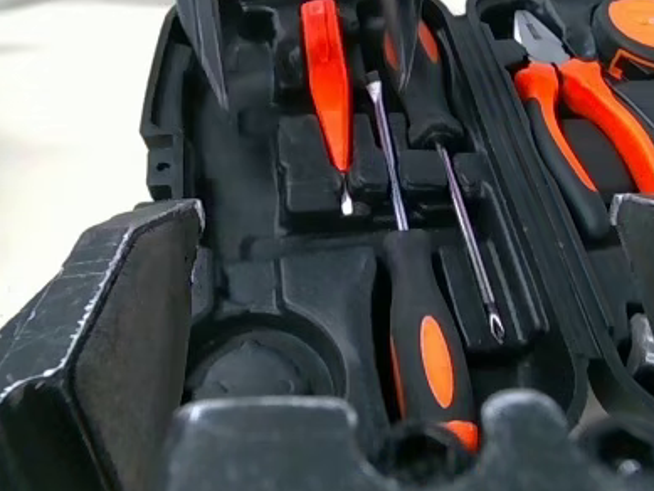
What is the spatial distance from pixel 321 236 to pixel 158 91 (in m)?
0.098

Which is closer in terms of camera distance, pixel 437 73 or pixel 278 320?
pixel 278 320

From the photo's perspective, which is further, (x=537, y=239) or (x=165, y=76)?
(x=165, y=76)

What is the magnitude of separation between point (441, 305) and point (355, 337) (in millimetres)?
31

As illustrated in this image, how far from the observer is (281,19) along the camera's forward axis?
12.14 inches

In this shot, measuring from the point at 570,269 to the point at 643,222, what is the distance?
0.138 meters

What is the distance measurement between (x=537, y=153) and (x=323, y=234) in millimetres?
89

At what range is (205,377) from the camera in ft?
0.722

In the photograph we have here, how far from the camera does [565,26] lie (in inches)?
12.30

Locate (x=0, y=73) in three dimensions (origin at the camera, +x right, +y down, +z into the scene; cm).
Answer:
(-16.2, -8.6, 33.0)

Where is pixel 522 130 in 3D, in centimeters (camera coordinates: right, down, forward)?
(7.9, -4.7, 26.0)

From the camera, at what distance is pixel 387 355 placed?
223mm

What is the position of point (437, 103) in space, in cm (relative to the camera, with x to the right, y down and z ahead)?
(4.8, -6.1, 27.7)

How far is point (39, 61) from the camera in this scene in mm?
337

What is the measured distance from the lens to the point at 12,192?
11.24 inches

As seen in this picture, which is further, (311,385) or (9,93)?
(9,93)

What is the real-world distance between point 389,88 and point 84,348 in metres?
0.251

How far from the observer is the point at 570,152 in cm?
25.2

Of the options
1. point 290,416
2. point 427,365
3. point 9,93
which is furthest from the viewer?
point 9,93

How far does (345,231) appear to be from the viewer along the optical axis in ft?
0.832

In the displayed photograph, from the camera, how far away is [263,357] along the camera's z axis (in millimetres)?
224

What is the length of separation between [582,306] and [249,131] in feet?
0.513

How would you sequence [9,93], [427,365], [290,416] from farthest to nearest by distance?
[9,93]
[427,365]
[290,416]
